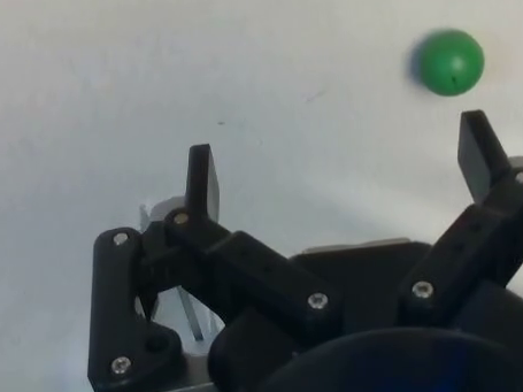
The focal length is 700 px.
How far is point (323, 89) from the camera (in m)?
0.515
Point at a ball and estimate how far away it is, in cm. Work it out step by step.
Position in the image: (450, 63)
Endpoints: (409, 62), (484, 62)
Apparent span = 484 - 409 = 75 px
Real span ≈ 5.4 cm
Distance = focal length * real span / apparent span = 700 * 5.4 / 75 = 50.4 cm
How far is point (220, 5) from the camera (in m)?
0.473
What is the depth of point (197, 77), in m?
0.507
